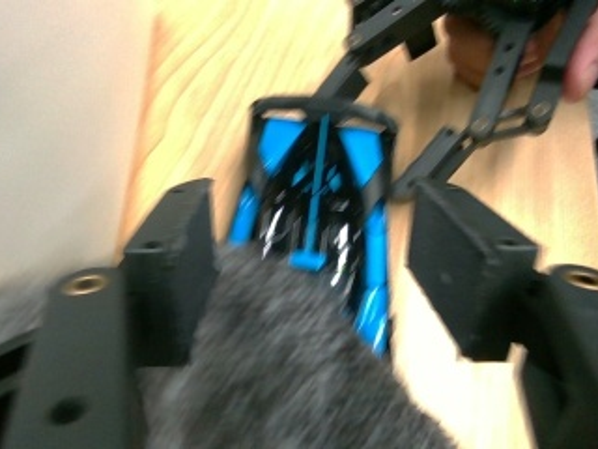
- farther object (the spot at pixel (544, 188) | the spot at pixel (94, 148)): The spot at pixel (544, 188).
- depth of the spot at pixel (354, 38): 8 inches.
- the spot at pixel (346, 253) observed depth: 6 inches.
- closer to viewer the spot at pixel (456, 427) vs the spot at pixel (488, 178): The spot at pixel (456, 427).
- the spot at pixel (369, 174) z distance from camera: 7 inches.
